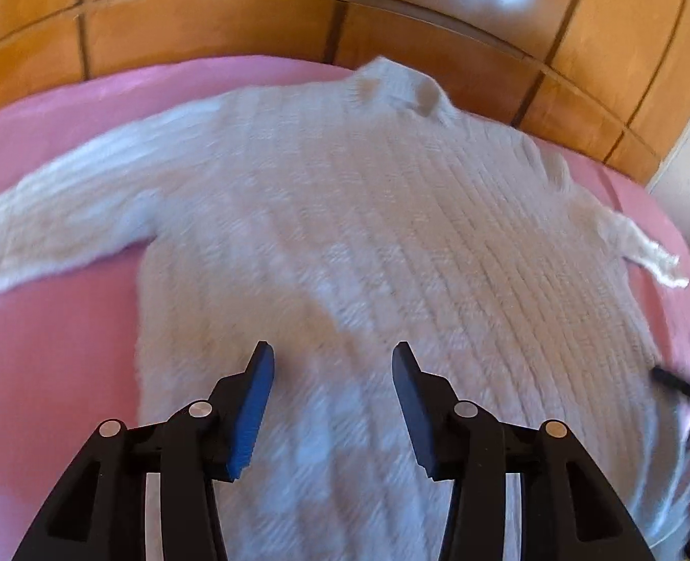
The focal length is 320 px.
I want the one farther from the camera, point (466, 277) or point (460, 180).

point (460, 180)

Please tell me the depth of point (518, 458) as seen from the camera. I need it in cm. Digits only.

6.3

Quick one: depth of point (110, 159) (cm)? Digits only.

17.8

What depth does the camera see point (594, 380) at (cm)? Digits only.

16.2

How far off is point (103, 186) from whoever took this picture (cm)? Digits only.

16.9

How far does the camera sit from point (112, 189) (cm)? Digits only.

16.9

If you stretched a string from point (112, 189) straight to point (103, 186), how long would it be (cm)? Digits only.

1.1

